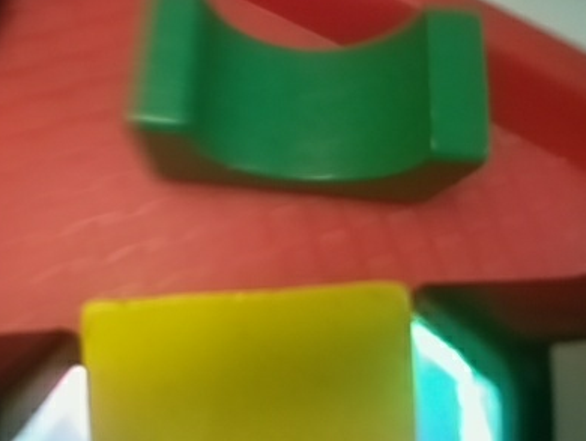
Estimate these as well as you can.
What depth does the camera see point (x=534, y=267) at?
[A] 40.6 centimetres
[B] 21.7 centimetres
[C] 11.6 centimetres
[C] 11.6 centimetres
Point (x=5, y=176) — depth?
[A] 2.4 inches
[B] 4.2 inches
[B] 4.2 inches
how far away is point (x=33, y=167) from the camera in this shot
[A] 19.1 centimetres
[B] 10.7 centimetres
[B] 10.7 centimetres
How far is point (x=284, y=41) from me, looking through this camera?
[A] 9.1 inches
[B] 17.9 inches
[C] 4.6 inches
[C] 4.6 inches
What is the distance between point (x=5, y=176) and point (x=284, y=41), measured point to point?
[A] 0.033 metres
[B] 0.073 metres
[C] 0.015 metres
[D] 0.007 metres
[B] 0.073 metres
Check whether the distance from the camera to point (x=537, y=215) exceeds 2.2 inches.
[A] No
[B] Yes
[B] Yes
